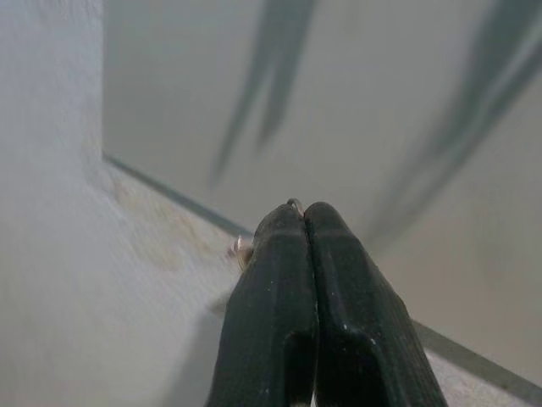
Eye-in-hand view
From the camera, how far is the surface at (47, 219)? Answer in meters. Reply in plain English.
From the viewpoint of this photo, the surface at (47, 219) is 0.244 m away.
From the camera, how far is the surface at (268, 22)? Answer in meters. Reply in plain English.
From the viewpoint of this photo, the surface at (268, 22) is 0.120 m away.
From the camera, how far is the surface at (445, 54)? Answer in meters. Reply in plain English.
From the viewpoint of this photo, the surface at (445, 54) is 0.098 m away.
